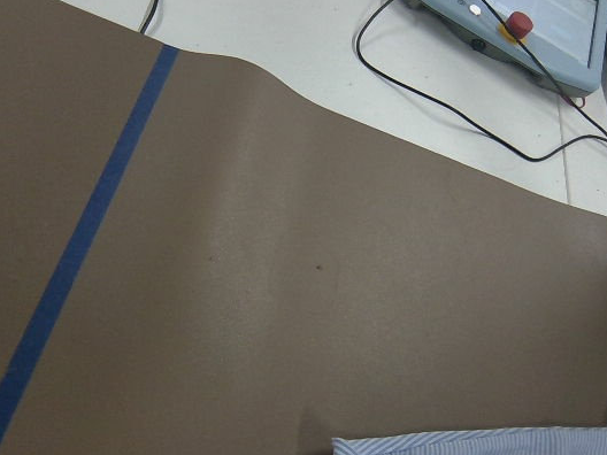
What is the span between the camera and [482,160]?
0.55 metres

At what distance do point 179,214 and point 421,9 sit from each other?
0.48 metres

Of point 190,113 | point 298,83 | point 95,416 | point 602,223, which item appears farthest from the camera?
point 298,83

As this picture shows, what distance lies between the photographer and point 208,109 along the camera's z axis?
1.051ft

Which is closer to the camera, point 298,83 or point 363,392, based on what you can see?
point 363,392

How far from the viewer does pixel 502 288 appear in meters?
0.34

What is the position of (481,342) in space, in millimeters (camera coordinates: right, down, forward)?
(103, 67, 310)

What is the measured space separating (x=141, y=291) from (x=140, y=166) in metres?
0.07

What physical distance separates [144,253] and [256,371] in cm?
8.0

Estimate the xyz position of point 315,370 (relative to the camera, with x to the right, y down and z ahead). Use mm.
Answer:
(6, 72, 266)

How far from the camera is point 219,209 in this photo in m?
0.29

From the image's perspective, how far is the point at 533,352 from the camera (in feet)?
1.05

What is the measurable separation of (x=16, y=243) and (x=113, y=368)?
2.92 inches

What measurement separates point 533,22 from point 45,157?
595 mm

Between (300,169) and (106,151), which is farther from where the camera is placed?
(300,169)

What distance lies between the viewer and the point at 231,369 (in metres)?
0.25

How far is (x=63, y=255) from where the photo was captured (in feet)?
0.82

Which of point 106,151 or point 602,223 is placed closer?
point 106,151

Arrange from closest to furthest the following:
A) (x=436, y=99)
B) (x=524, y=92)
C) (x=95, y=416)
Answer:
(x=95, y=416) → (x=436, y=99) → (x=524, y=92)

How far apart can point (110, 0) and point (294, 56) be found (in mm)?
174

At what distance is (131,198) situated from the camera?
0.28m

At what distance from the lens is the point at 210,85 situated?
0.33 metres

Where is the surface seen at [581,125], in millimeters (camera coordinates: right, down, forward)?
(327, -120, 638)
